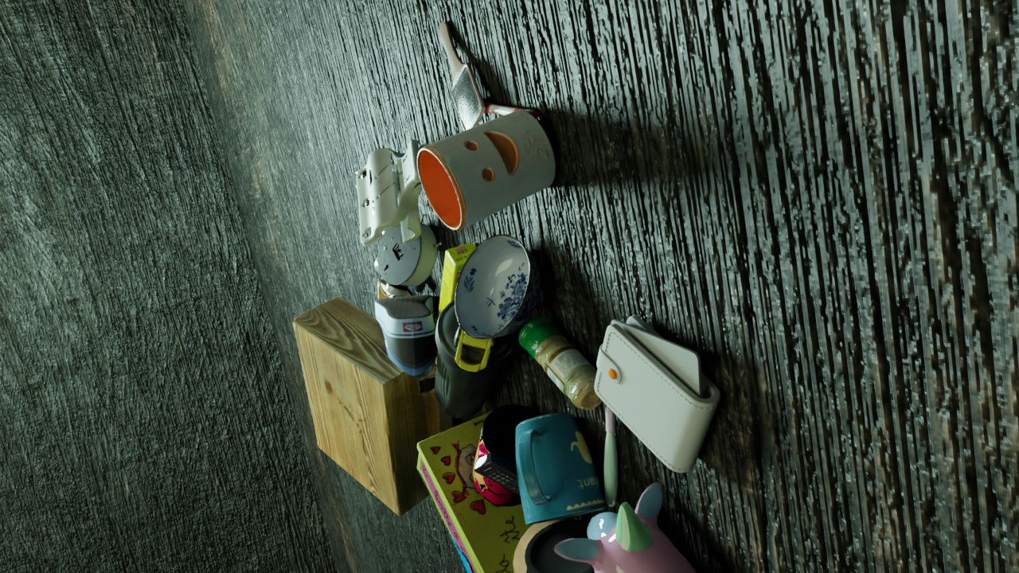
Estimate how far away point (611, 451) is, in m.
0.716
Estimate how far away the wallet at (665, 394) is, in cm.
60.8
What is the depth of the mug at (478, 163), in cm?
68.6
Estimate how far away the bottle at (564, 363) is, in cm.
73.8
